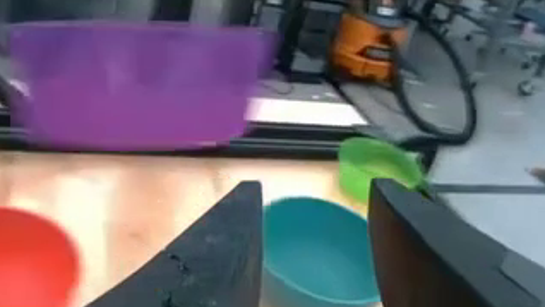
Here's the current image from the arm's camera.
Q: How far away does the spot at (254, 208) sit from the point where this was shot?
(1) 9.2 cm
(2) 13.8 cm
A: 1
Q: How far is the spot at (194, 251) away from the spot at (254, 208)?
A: 1.9 cm
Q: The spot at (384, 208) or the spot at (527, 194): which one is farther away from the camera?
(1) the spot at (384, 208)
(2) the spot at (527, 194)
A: 2
